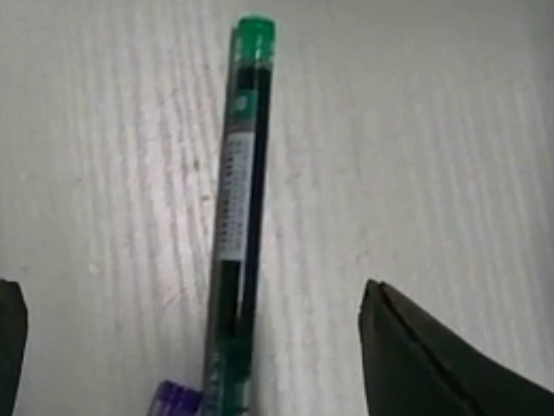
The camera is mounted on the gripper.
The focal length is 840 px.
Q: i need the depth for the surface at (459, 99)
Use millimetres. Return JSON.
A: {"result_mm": 218}
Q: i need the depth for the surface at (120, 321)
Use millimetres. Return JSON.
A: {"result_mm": 190}
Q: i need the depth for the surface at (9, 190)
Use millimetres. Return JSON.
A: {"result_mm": 188}
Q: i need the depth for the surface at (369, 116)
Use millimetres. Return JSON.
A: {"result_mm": 212}
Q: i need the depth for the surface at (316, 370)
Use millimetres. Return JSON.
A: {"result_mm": 200}
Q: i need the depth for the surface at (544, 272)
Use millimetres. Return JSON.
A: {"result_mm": 218}
